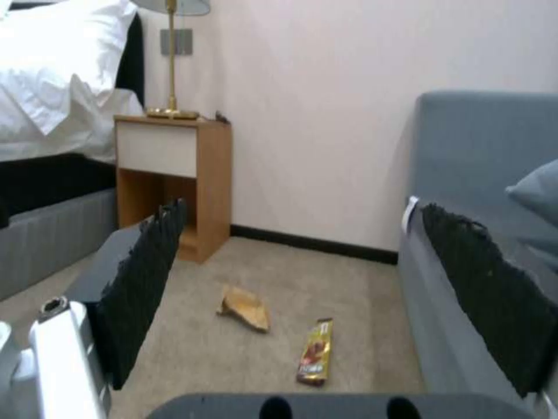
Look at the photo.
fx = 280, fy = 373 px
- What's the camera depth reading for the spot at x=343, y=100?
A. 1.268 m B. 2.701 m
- A. 1.268 m
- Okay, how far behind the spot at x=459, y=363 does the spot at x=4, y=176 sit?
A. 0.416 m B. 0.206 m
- A. 0.416 m
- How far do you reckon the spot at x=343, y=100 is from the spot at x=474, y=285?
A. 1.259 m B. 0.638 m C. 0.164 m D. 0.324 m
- A. 1.259 m
